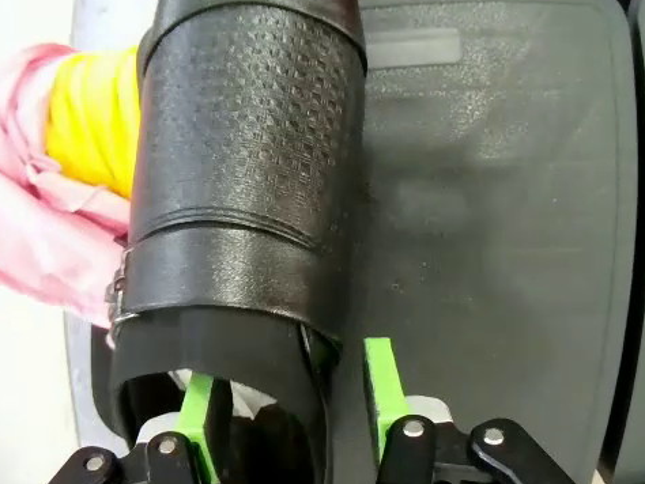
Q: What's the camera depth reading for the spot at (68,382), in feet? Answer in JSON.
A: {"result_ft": 4.5}
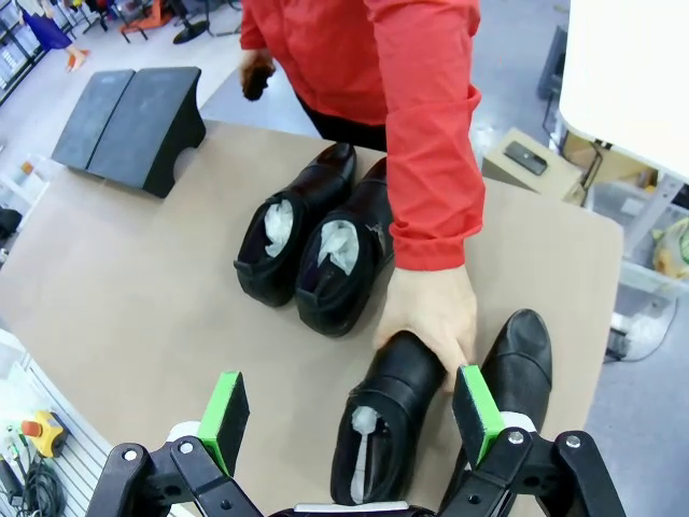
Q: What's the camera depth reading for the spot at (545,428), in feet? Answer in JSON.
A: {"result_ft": 1.3}
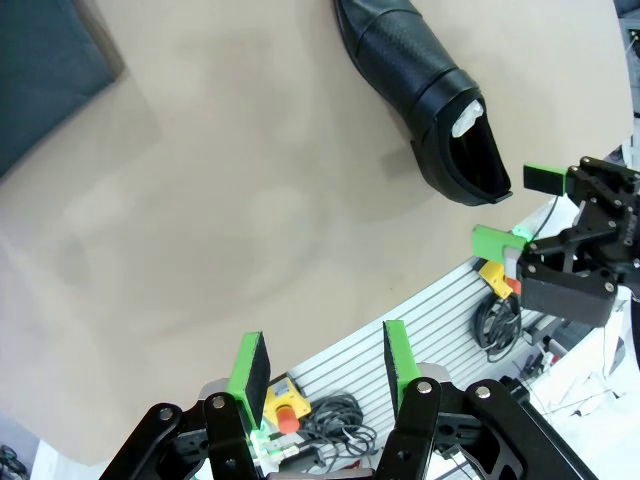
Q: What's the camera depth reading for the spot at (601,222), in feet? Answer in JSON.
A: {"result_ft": 0.6}
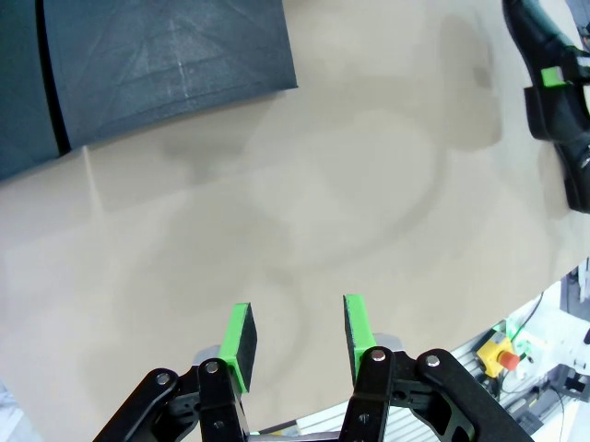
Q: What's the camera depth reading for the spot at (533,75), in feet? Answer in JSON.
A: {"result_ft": 1.1}
